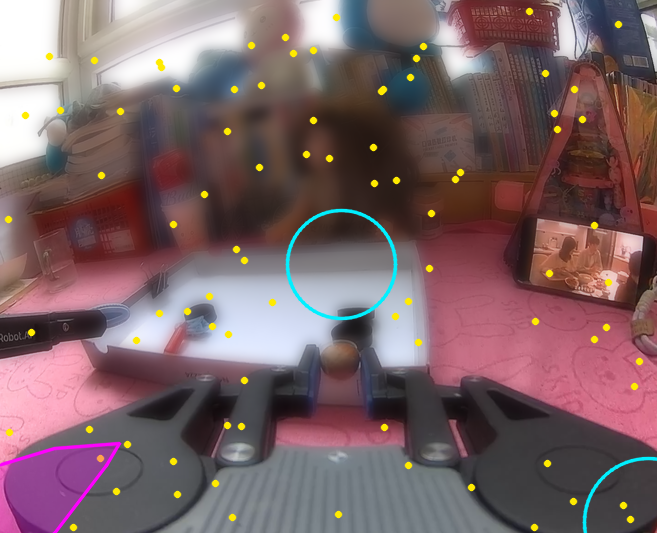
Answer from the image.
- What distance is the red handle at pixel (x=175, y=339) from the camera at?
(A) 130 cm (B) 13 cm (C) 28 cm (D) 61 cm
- C
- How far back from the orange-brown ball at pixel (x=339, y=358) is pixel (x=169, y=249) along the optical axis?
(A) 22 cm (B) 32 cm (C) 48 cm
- C
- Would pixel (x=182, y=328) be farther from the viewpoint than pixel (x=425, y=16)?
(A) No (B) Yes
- A
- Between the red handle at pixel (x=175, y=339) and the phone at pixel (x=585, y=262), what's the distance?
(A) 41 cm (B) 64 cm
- A
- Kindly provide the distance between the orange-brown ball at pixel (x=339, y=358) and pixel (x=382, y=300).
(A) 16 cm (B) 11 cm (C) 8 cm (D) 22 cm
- D
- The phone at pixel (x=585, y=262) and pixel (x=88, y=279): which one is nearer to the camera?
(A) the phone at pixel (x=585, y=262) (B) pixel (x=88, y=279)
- A
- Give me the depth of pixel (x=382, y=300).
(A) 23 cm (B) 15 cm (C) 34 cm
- C
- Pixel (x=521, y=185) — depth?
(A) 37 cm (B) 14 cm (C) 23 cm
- A
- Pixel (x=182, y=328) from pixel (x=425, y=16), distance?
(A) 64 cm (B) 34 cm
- A
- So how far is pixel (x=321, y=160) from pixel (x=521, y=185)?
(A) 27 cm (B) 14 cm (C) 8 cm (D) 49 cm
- A
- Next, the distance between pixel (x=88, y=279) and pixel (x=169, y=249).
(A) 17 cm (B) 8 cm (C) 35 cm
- A
